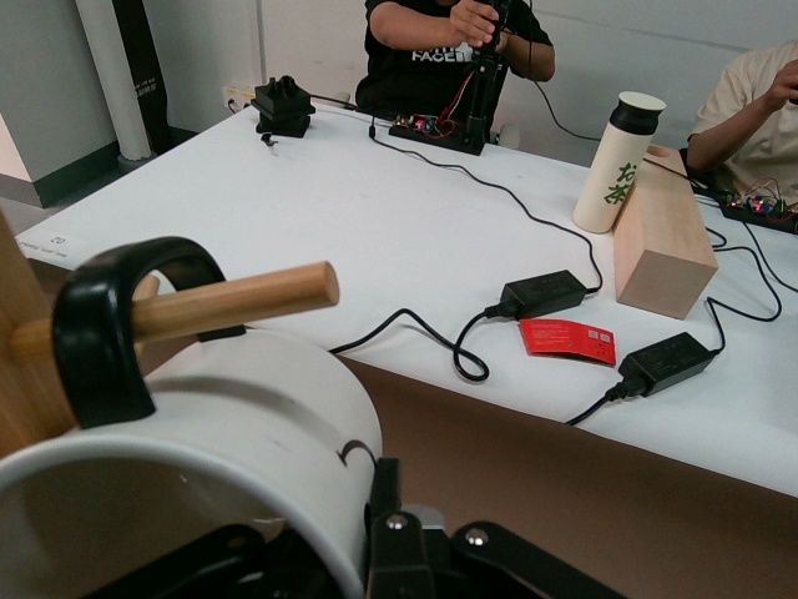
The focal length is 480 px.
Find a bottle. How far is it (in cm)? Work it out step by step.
Pixel: (617, 161)
Edge pixels: (594, 153), (636, 170)
Span in the image = √((636 − 594)² + (170 − 153)²) = 45 px
Actual span ≈ 6.8 cm
Distance = focal length × actual span ÷ span in the image = 480 × 6.8 ÷ 45 = 72.5 cm
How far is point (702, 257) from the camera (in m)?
0.62
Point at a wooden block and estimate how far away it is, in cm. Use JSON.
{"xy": [661, 237], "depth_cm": 64.3}
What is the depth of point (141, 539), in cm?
15.1
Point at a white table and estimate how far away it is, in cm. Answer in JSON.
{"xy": [373, 212], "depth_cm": 76.9}
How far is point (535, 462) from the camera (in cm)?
45.7
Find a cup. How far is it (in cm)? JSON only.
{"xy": [225, 411], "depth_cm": 10.8}
